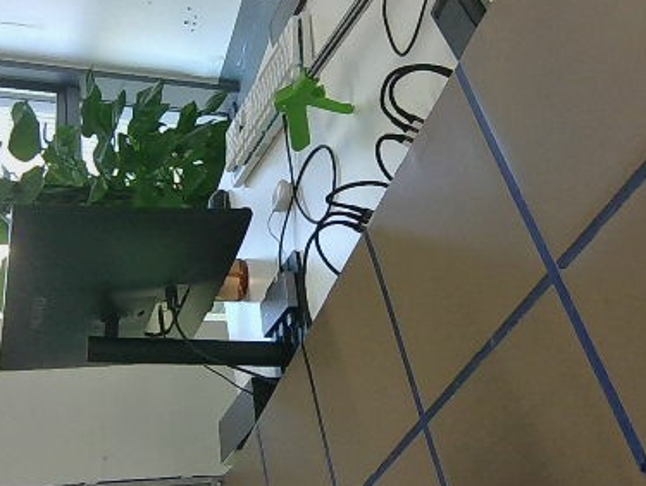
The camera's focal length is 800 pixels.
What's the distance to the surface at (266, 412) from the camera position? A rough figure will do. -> 48 in.
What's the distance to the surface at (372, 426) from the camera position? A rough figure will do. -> 35 in.
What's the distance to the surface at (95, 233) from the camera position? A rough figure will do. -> 41 in.
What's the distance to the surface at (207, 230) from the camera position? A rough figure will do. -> 44 in.
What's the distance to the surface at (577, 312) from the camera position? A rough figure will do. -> 23 in.
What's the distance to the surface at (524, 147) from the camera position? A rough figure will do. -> 25 in.
